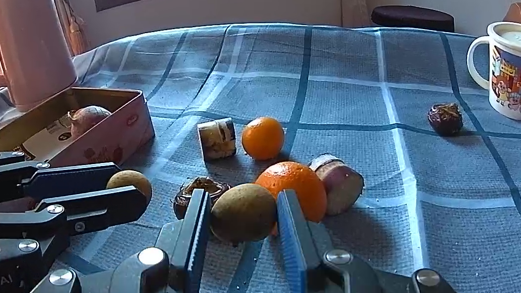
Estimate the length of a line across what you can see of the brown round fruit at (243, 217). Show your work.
Real size ≈ 2.3 cm
Edges: (237, 185), (248, 240)
Apparent size = √((248 − 237)² + (240 − 185)²) = 56 px
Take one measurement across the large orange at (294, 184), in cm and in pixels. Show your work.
Real size ≈ 4.0 cm
Edges: (269, 167), (326, 205)
Apparent size = √((326 − 269)² + (205 − 167)²) = 69 px
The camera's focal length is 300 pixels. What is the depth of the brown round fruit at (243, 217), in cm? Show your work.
Distance from the camera = focal length × real size / apparent size = 300 × 2.3 / 56 = 12.3 cm
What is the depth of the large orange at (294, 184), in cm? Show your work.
Distance from the camera = focal length × real size / apparent size = 300 × 4.0 / 69 = 17.4 cm
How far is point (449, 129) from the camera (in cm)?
24.6
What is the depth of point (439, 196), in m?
0.181
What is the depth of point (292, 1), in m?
1.890
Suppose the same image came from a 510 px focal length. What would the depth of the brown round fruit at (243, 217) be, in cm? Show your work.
Distance from the camera = focal length × real size / apparent size = 510 × 2.3 / 56 = 20.9 cm
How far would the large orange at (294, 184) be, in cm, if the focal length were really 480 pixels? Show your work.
Distance from the camera = focal length × real size / apparent size = 480 × 4.0 / 69 = 27.8 cm
